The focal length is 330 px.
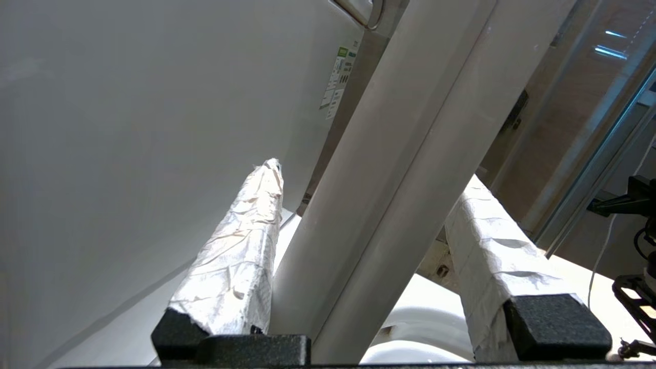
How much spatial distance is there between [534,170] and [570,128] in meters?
0.17

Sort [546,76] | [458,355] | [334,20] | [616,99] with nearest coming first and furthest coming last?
1. [334,20]
2. [458,355]
3. [616,99]
4. [546,76]

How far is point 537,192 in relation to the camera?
108.6 centimetres

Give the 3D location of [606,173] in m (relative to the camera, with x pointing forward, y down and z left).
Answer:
(0.995, -0.040, -0.832)

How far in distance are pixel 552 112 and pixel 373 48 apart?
2.531ft

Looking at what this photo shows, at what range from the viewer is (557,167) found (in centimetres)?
104.6

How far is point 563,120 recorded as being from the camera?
114.1 cm

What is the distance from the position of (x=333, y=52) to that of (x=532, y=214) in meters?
1.02

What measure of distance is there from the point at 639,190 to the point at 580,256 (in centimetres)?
64.1

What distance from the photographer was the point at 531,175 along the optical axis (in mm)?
1175

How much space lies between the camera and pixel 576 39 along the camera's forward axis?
1.23m

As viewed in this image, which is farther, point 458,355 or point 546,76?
point 546,76

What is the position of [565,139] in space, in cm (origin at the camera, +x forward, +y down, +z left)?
(107.1, -15.4, -76.2)

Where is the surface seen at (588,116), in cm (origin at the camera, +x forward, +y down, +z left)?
(101.7, -21.9, -79.4)

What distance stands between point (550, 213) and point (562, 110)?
1.315ft

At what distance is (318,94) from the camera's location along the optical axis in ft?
1.11

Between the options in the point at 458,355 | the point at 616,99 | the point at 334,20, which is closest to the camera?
the point at 334,20

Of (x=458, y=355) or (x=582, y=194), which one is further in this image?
(x=582, y=194)

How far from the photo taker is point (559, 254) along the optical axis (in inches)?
42.30

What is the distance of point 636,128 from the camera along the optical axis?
3.111ft

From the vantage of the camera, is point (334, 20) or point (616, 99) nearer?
point (334, 20)

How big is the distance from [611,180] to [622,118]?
0.605ft

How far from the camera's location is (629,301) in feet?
1.82
